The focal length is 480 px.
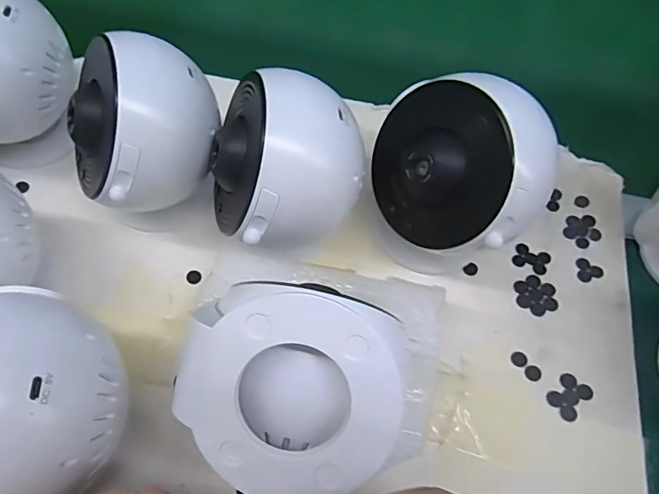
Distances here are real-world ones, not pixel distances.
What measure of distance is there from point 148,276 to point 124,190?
0.08m

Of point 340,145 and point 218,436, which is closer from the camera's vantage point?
point 218,436

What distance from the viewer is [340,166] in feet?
0.89

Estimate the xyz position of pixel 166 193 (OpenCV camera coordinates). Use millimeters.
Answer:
(-104, -34, 297)

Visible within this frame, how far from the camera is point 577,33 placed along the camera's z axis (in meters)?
1.22

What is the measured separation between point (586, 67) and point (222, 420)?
1322 millimetres

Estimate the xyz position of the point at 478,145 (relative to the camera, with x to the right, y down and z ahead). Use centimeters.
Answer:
(8.0, -5.5, 27.0)

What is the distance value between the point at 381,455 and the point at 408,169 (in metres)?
0.17

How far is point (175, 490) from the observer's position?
27.0cm

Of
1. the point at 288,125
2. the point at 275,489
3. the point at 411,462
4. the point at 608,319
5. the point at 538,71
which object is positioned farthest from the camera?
the point at 538,71

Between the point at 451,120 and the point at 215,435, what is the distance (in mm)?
211

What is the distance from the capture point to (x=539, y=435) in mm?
304

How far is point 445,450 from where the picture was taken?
296mm

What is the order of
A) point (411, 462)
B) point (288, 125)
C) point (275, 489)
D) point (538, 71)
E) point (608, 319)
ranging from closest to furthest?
point (275, 489)
point (288, 125)
point (411, 462)
point (608, 319)
point (538, 71)

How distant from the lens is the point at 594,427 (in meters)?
0.31

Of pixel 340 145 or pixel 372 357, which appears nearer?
pixel 372 357

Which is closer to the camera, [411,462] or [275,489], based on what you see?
[275,489]

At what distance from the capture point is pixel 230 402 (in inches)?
7.59

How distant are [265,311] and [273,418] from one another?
56 mm

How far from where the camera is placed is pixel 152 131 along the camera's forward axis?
10.22 inches

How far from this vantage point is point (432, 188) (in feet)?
0.93

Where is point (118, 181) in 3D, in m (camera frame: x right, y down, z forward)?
(-0.122, -0.038, 0.266)

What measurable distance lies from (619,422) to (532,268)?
112 millimetres
